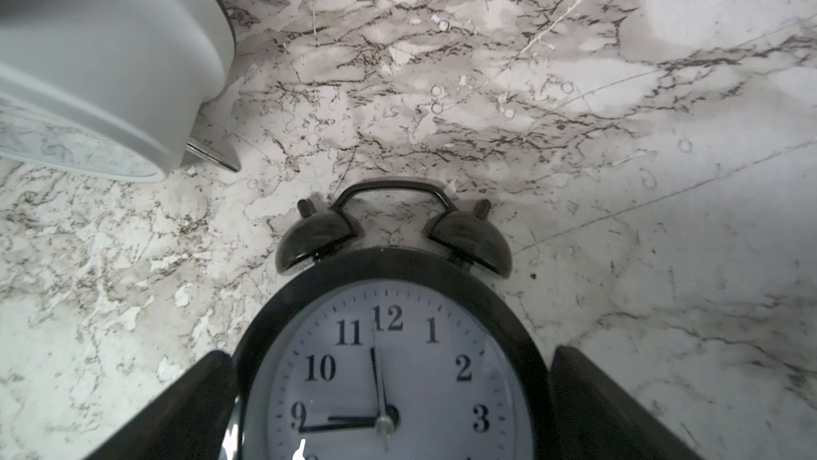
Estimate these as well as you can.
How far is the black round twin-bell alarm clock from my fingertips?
0.006 m

